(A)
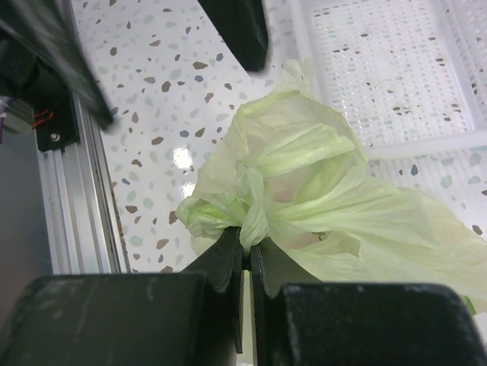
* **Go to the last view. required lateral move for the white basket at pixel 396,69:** right
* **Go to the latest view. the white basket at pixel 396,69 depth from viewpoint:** 44.6 cm
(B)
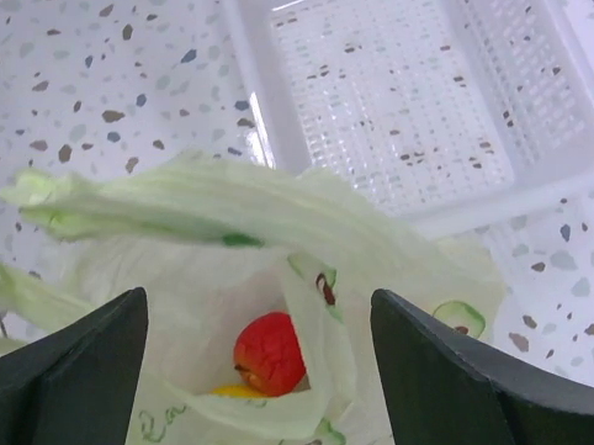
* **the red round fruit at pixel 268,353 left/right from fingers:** 0.6 cm to the right
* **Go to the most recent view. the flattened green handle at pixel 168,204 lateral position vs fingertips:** 3.7 cm to the left
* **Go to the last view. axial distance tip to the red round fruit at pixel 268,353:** 10.3 cm
